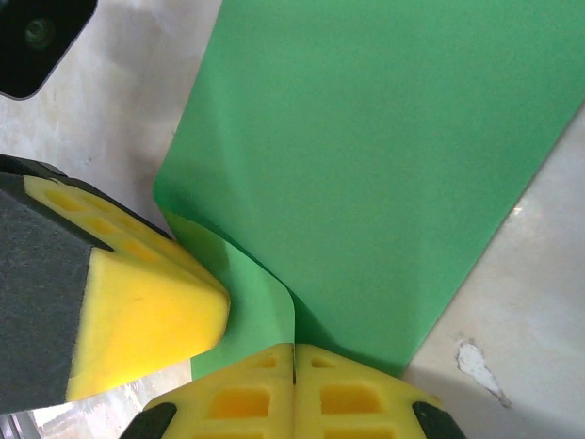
the point at (x=100, y=93) depth (from camera): 16.8 cm
proximity winner the point at (x=508, y=204) vs the point at (x=196, y=366): the point at (x=508, y=204)
deeper object, the point at (x=384, y=180) vs the point at (x=169, y=83): the point at (x=169, y=83)
depth to the point at (x=185, y=71): 12.7 cm
distance camera to the point at (x=541, y=93): 6.3 cm
